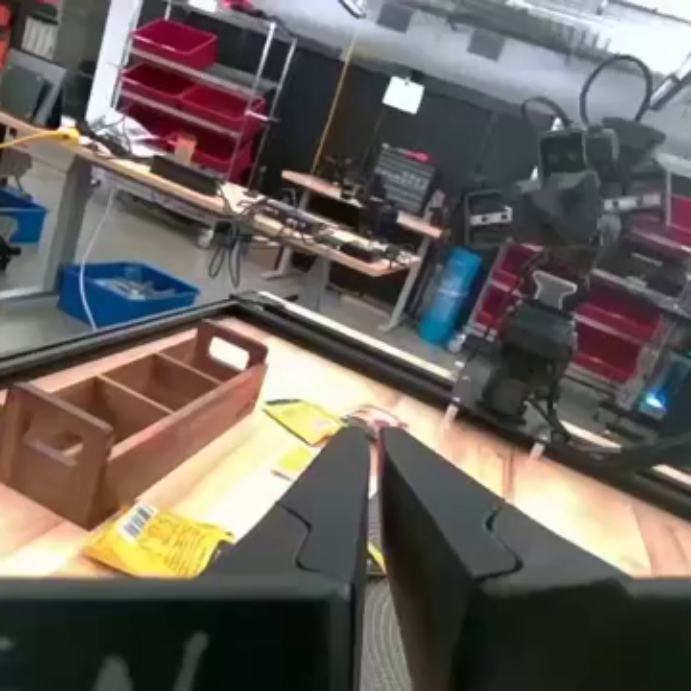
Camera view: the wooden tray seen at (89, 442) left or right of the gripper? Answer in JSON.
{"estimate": "left"}
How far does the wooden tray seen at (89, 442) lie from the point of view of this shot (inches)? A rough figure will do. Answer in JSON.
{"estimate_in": 14}
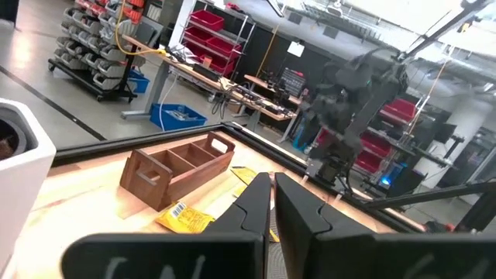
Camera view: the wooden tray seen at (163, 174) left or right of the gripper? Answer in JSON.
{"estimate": "left"}
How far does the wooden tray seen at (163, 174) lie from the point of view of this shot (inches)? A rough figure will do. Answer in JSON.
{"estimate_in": 14}
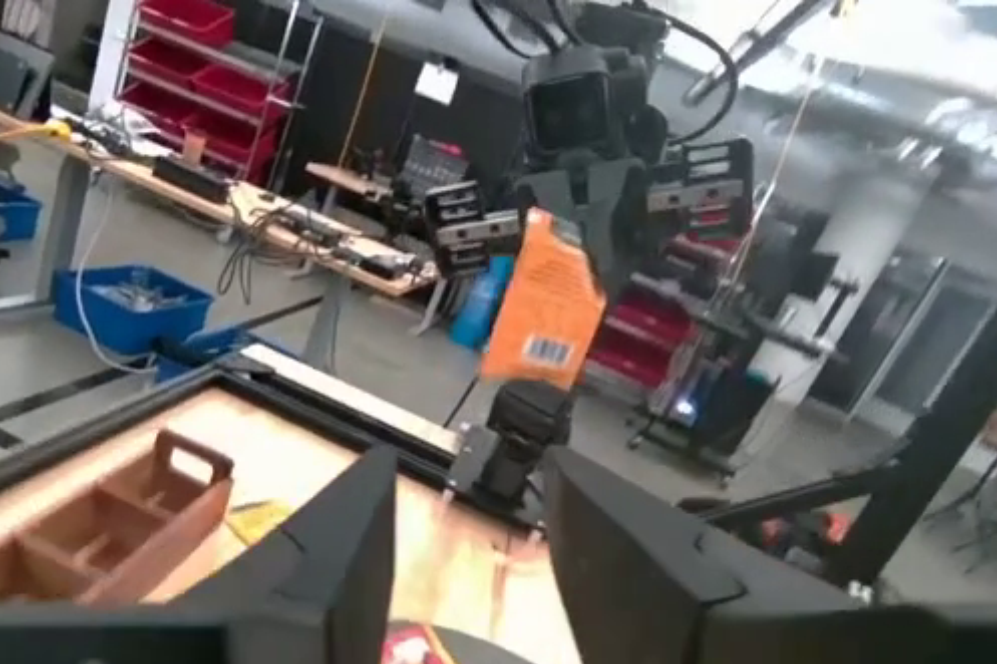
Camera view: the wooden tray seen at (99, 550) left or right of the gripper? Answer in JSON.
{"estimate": "left"}
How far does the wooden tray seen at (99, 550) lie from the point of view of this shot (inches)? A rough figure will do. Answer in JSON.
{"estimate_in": 18}
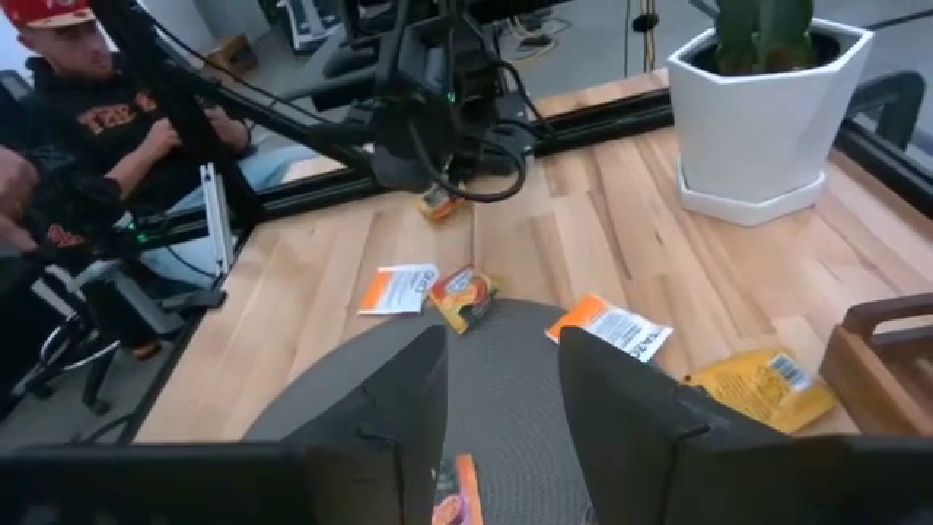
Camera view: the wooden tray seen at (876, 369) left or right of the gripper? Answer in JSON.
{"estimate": "right"}
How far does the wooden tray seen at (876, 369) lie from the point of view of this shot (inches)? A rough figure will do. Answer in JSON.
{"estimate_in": 10}
